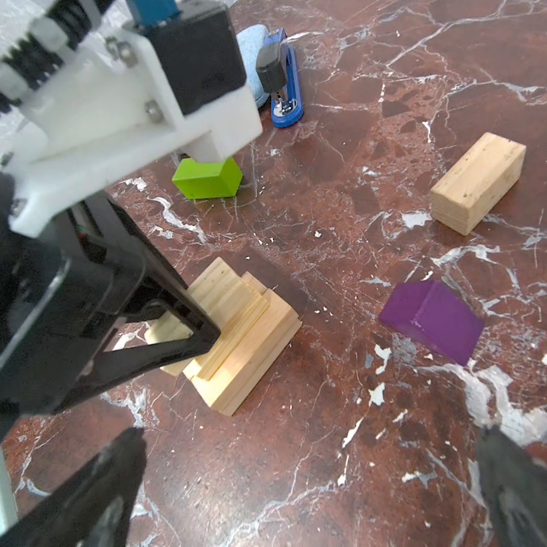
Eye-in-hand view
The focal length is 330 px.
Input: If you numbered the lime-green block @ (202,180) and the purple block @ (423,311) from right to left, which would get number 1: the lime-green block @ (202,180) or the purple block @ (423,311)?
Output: The purple block
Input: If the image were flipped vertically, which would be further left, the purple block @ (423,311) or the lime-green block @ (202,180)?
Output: The lime-green block
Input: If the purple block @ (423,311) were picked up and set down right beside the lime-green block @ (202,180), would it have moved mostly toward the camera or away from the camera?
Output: Away from the camera
